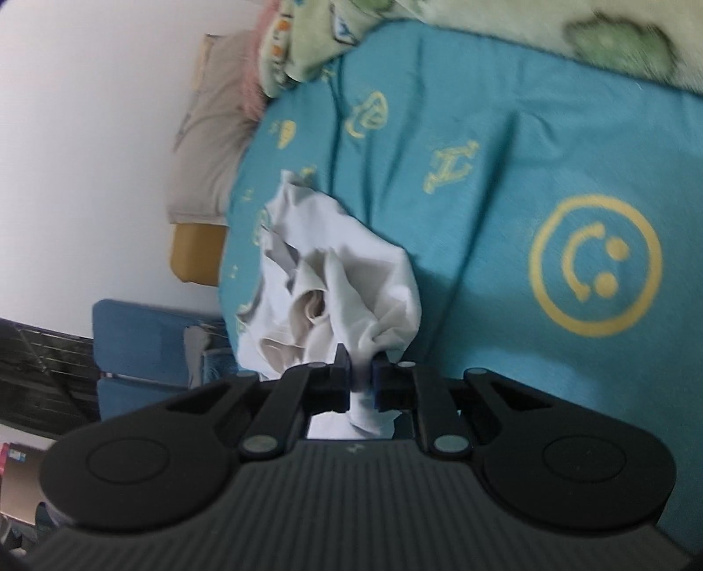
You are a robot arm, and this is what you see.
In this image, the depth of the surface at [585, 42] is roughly 0.124 meters.
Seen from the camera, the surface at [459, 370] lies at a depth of 0.193 meters.
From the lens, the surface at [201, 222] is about 0.999 meters away.
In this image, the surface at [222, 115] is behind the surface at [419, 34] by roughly 0.571 meters.
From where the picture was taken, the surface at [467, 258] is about 0.203 meters away.
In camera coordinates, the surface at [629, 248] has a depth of 0.116 meters.
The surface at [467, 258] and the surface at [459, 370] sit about 0.071 meters from each other.
